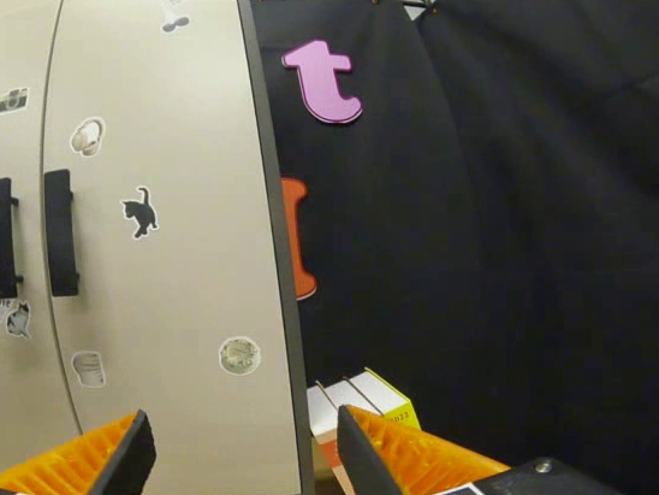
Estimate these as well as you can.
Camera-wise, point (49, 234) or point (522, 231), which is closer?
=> Point (49, 234)
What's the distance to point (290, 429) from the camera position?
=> About 38.6 centimeters
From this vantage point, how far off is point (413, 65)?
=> About 99.4 centimeters
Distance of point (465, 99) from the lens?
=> About 96.6 centimeters
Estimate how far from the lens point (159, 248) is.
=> About 36.3 centimeters
